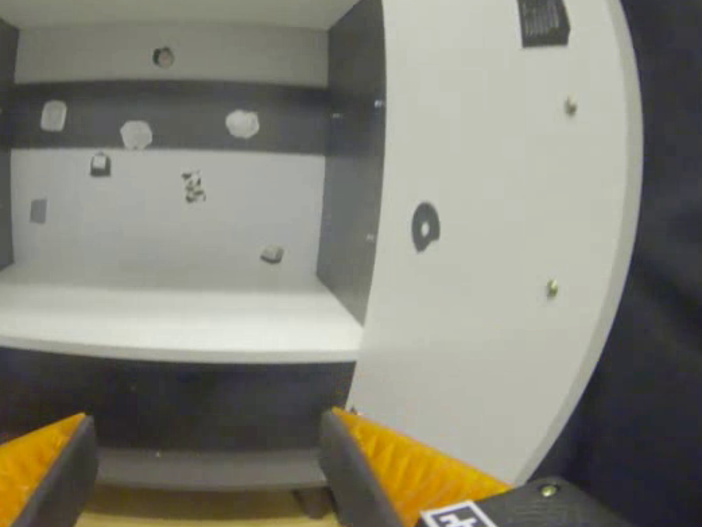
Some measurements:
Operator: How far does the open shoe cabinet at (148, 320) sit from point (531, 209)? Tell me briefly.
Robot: I get 41.2 centimetres.
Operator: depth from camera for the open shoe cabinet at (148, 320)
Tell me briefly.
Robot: Around 44.7 centimetres.
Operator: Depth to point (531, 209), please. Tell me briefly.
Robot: Around 22.1 centimetres.
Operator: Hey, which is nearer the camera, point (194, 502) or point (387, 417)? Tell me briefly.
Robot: Closer: point (387, 417)
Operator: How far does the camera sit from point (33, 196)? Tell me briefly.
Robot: I'd estimate 52.2 centimetres.
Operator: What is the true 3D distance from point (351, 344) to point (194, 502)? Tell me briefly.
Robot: It comes to 35.0 centimetres.
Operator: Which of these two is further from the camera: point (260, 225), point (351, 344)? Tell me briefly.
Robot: It's point (260, 225).
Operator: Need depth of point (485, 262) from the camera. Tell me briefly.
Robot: Roughly 26.2 centimetres.
